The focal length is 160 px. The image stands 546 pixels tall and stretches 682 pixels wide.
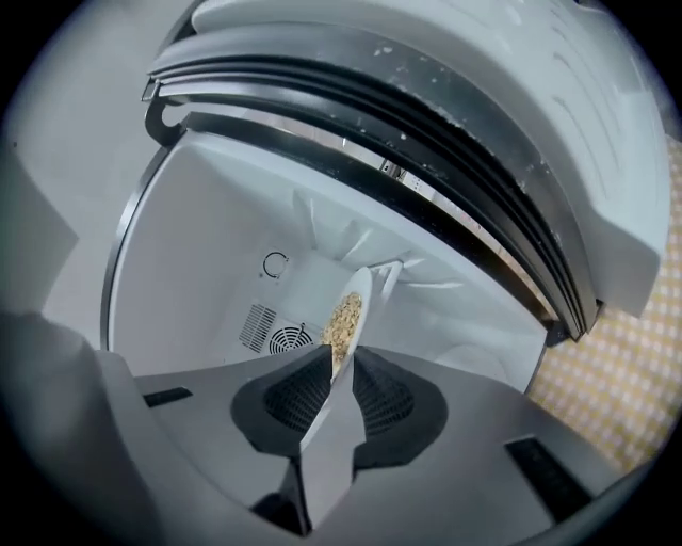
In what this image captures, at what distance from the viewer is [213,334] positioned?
0.745 feet

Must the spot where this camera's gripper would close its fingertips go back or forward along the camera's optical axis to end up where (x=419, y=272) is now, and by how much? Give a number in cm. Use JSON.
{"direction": "forward", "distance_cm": 2.4}

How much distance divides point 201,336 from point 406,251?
0.298 metres

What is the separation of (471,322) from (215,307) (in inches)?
15.87

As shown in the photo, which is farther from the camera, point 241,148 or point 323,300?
point 323,300

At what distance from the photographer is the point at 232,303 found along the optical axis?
0.835 ft

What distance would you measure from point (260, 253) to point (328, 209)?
0.711 feet

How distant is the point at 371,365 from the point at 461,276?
85 millimetres

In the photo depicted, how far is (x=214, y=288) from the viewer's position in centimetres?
19.0

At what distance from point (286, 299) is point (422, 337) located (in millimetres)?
278

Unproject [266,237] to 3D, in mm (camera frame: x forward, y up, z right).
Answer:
(259, 55, -128)

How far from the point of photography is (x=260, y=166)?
0.080 m

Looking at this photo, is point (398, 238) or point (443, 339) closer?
point (398, 238)

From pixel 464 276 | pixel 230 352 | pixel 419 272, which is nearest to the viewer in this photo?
pixel 464 276

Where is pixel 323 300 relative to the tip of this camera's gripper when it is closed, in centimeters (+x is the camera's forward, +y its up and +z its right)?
(17.4, -0.2, -2.5)

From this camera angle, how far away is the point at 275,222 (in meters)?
0.187

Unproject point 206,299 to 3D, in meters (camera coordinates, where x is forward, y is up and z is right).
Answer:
(0.179, -0.041, -0.184)

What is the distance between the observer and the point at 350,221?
0.100 m

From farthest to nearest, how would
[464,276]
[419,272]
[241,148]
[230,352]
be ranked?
[230,352]
[419,272]
[464,276]
[241,148]

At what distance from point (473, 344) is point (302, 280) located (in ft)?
0.994

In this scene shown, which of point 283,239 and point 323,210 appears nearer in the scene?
point 323,210

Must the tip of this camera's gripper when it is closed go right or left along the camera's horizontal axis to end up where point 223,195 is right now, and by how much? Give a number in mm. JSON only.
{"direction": "left", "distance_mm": 105}

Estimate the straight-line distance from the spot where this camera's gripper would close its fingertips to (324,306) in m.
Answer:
0.175

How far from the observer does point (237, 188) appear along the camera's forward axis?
116 mm

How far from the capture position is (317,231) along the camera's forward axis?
0.153 m

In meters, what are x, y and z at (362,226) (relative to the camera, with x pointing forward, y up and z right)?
(0.100, 0.027, 0.013)

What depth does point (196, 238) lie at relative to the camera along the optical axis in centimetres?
12.4
